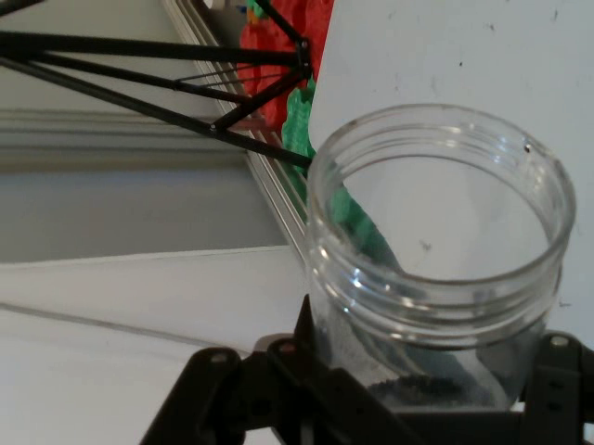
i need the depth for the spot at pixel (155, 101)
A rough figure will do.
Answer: 1120 mm
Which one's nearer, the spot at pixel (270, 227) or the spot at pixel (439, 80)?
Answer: The spot at pixel (439, 80)
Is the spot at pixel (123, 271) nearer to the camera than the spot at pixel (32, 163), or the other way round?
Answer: The spot at pixel (123, 271)
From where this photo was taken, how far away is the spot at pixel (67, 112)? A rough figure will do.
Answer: 956 mm
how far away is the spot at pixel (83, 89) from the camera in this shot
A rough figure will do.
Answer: 694 mm
